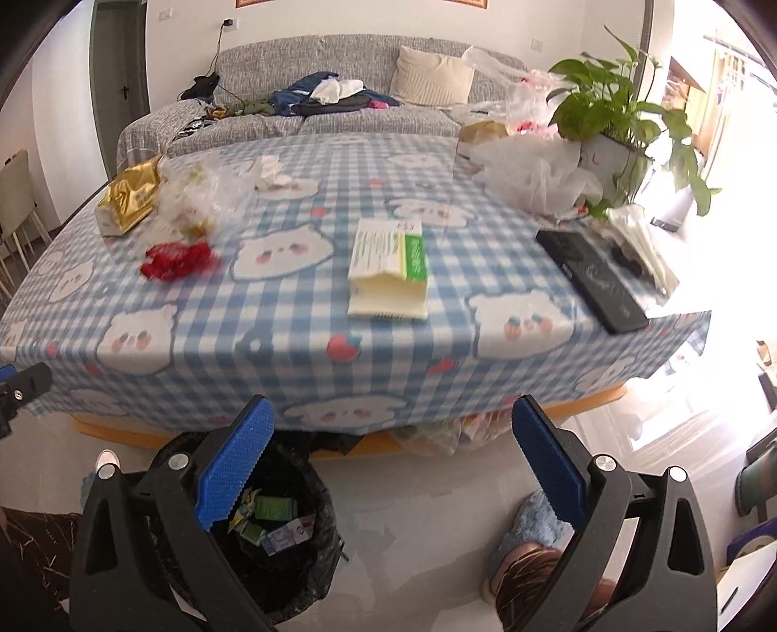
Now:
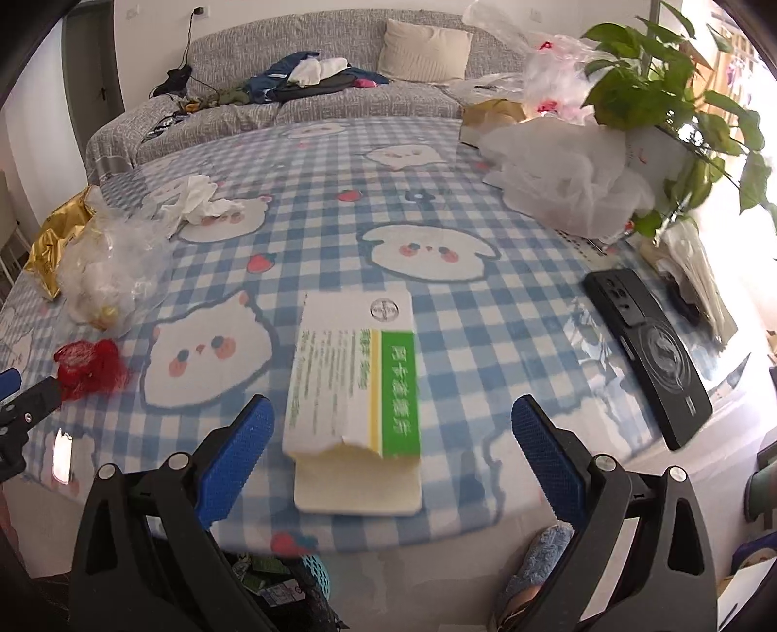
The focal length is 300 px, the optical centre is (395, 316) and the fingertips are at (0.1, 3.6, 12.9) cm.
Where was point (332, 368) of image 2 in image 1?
[377, 246]
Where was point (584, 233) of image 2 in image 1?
[542, 210]
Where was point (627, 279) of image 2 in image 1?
[572, 236]
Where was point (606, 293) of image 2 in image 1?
[553, 240]
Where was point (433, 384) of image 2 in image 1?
[434, 269]
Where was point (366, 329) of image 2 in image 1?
[396, 232]
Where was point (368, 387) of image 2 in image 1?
[398, 253]
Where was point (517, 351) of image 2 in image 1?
[485, 261]
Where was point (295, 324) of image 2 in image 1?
[347, 239]
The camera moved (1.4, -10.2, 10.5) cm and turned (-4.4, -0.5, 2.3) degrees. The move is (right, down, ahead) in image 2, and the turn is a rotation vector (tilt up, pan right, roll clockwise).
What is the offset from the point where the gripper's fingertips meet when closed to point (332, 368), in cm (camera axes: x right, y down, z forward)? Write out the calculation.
In image 1: (377, 246)
Lens distortion: small
Corrected for the turn = (377, 246) rotated by (4.4, 0.5, -2.3) degrees = (376, 222)
Parallax in y = 222 - 368 = -146 px
Pixels from centre = 222 - 316 = -94 px
Depth = (focal length * move down - pixels from centre * move ahead) / parallax = (300 * (-10.2) - (-94) * 10.5) / (-146) = (-3060 - (-987)) / (-146) = -2073 / (-146) = 14.2 cm
Right of the camera = (x - centre x) * depth / focal length = (332 - 395) * 14.2 / 300 = -3.0 cm
Down from the camera = (y - centre y) * depth / focal length = (368 - 316) * 14.2 / 300 = 2.5 cm
From the fingertips = (right, down, depth) - fingertips = (-3.0, 2.5, 14.2) - (0.1, 3.6, 12.9) = (-3.1, -1.1, 1.3) cm
Is that point where the fingertips would close? no
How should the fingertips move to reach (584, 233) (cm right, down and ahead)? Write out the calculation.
In image 1: (542, 210)
Lens distortion: too large to triangulate
Estimated depth: about 24.8 cm
Right of the camera: about 18.8 cm
Down from the camera: about -8.3 cm
From the fingertips = (right, down, depth) - fingertips = (18.8, -8.3, 24.8) - (0.1, 3.6, 12.9) = (18.7, -11.9, 11.9) cm
Is that point where the fingertips would close? no
